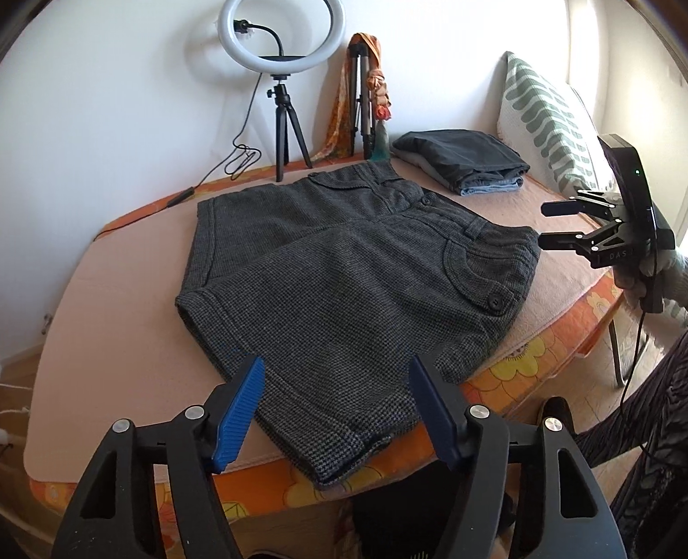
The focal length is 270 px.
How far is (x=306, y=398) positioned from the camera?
0.588 feet

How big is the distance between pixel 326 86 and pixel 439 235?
46.9 cm

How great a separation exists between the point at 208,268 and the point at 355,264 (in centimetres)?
17.9

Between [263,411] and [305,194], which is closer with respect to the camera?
[263,411]

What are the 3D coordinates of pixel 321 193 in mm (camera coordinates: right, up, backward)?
(-36, 138, -419)

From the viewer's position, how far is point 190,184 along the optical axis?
545 millimetres

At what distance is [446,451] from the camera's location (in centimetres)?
6.3

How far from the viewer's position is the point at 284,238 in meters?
0.33

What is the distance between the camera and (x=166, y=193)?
0.53 m

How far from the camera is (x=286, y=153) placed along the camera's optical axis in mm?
568

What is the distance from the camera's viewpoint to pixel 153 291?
28.6 centimetres

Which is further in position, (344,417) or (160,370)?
(160,370)

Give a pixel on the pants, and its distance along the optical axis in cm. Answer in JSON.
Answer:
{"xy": [343, 268], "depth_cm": 26.7}

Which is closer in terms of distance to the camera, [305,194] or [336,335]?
[336,335]

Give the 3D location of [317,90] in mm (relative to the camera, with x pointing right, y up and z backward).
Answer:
(-59, 445, -519)

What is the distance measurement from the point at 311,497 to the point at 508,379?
192mm

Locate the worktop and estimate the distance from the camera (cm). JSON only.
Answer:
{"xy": [123, 295], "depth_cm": 28.4}

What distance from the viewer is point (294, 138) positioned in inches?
22.88

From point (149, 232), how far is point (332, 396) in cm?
45.0
